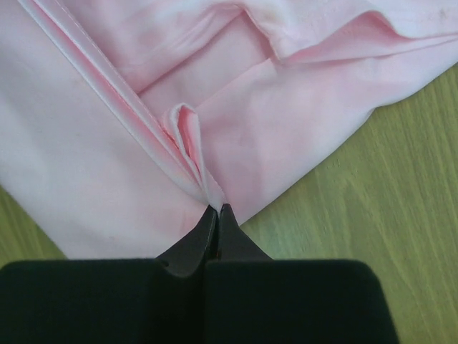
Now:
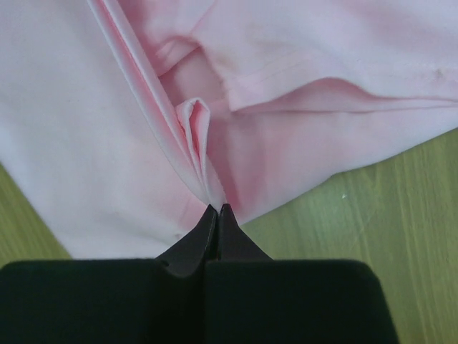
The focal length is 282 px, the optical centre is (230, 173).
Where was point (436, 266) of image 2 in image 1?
hidden
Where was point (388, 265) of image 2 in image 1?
hidden
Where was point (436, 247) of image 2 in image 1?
hidden
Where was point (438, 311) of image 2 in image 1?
out of view
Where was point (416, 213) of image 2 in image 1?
hidden
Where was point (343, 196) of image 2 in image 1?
hidden
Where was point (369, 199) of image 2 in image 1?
hidden
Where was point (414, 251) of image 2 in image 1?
hidden
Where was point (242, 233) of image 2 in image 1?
on the gripper
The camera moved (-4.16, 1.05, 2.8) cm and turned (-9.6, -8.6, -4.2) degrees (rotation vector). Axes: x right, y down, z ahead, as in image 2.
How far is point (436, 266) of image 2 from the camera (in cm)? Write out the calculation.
In image 1: hidden, so can't triangulate
Estimated depth ≈ 18.7 cm
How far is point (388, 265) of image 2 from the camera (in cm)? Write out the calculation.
In image 1: hidden, so can't triangulate
Estimated depth ≈ 19.2 cm
